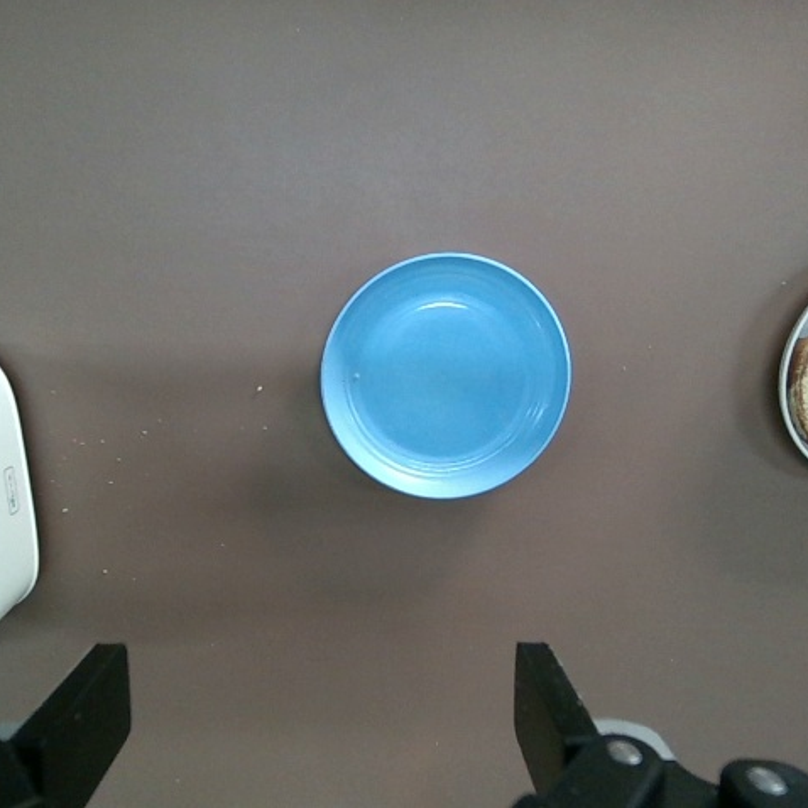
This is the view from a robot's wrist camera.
Sideways and up-down adjustment to point the claw at the blue plate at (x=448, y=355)? Reply in plain English. Answer: Aligning the claw with the blue plate in the gripper frame takes 7.7 cm right and 7.3 cm up.
Distance from the jaw tips to the blue plate along the approach axis? Reply in plain English. Answer: The blue plate lies ahead of the gripper tips, along the gripper axis, by 37.4 cm.
